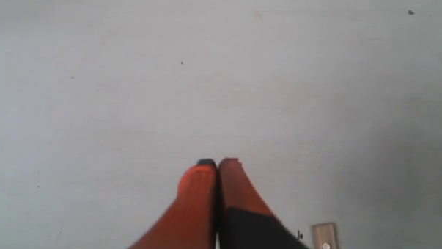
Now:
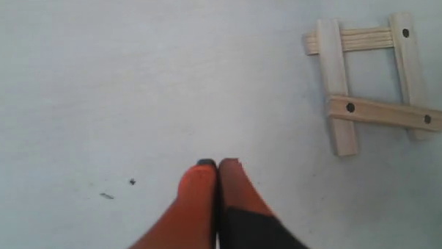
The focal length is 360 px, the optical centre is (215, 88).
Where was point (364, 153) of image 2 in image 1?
out of view
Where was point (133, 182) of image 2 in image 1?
hidden
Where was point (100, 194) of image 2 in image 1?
hidden
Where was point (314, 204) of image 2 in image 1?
out of view
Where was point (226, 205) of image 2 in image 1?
on the gripper
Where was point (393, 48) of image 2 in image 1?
out of view
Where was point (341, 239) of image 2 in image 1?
out of view
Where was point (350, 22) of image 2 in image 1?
out of view
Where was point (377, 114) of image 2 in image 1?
out of view
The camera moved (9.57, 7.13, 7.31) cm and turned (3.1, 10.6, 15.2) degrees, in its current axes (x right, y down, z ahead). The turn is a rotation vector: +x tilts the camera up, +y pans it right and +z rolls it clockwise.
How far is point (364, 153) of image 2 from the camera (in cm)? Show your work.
In image 1: out of view, so can't triangulate
Depth by eye ≈ 29.4 cm
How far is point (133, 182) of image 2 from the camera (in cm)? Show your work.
In image 1: hidden, so can't triangulate
Depth by eye ≈ 24.0 cm
